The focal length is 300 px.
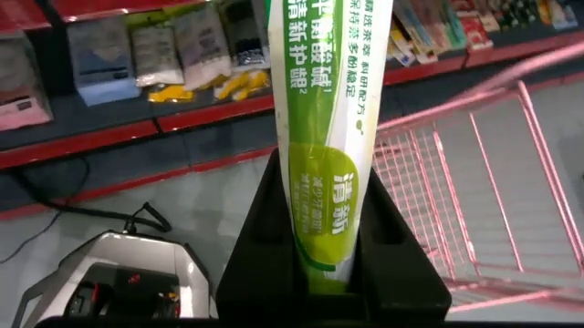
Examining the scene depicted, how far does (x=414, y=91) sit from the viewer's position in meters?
1.201

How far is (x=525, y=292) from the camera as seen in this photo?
563mm

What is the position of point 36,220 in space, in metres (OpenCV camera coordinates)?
(-0.919, 0.194, 1.082)

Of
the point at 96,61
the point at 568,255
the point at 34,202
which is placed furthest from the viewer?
the point at 568,255

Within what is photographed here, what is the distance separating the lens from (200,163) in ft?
3.512

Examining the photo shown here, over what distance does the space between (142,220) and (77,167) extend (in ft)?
0.931

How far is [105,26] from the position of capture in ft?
2.244

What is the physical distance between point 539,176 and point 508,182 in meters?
0.163

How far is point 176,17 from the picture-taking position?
728mm

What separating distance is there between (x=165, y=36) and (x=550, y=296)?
0.955 m

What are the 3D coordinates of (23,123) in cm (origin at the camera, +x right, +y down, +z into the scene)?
(-56.9, -9.5, 63.7)

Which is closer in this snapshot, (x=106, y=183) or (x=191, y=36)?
(x=191, y=36)

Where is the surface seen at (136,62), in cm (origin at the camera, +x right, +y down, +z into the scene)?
(-34.5, -23.8, 67.1)

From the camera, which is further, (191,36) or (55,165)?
(55,165)

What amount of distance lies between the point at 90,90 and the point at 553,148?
1.823 metres

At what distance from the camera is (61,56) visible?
68.0cm

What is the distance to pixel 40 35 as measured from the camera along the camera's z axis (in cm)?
67.2

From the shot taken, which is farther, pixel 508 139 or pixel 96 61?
pixel 508 139

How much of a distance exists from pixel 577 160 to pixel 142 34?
1.862 metres

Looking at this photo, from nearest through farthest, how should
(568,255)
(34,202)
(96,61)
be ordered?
1. (96,61)
2. (34,202)
3. (568,255)

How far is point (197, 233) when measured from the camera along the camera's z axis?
45.38 inches

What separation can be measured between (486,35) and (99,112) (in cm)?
104.5

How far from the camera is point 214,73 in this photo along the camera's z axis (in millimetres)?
665
